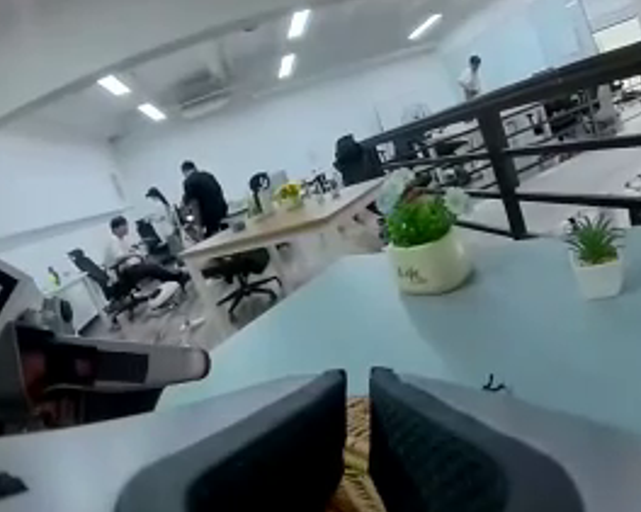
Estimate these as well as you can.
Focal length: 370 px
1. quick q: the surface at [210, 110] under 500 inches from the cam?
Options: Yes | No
Yes
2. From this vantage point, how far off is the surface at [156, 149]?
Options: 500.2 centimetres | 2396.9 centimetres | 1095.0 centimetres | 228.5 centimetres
500.2 centimetres
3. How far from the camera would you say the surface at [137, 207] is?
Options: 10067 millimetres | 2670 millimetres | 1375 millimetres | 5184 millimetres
5184 millimetres
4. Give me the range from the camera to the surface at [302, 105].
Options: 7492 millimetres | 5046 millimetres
5046 millimetres
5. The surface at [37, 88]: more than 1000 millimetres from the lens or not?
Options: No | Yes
Yes
